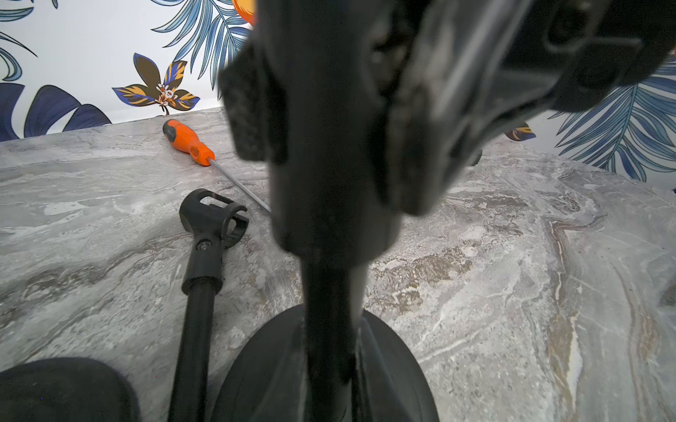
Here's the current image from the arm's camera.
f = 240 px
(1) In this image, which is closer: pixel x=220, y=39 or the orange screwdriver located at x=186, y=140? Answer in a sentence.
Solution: In the comparison between pixel x=220, y=39 and the orange screwdriver located at x=186, y=140, the closer to the camera is the orange screwdriver located at x=186, y=140.
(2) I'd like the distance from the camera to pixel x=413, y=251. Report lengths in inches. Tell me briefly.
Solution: The range from the camera to pixel x=413, y=251 is 8.8 in.
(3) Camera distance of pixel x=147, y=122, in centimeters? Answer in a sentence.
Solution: In this image, the depth of pixel x=147, y=122 is roughly 39.9 cm.
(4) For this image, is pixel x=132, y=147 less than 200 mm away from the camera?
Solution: No
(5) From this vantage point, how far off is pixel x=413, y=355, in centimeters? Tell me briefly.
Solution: Along the camera's viewing axis, pixel x=413, y=355 is 15.3 cm out.
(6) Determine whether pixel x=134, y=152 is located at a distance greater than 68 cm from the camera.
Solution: No
